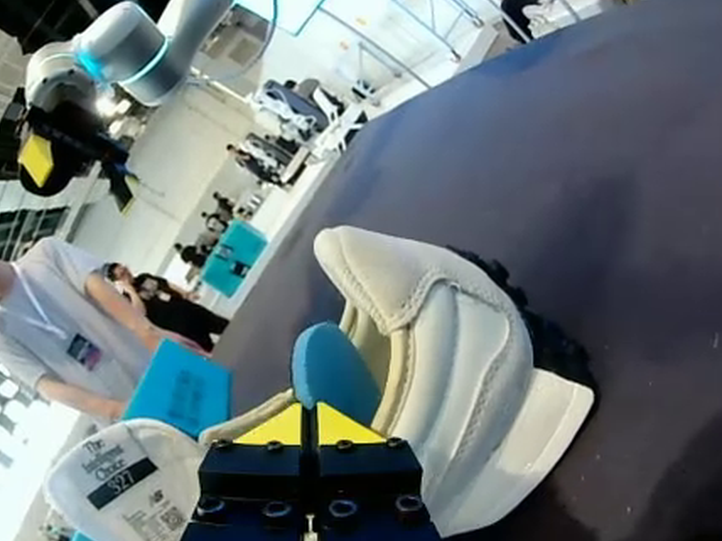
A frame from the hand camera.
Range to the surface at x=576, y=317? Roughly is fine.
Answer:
15 centimetres, roughly.
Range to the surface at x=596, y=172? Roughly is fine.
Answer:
18 centimetres, roughly.
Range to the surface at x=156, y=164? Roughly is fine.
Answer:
588 centimetres, roughly.
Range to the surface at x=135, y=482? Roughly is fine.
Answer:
10 centimetres, roughly.
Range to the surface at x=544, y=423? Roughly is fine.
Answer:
12 centimetres, roughly.
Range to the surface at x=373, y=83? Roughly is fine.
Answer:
429 centimetres, roughly.
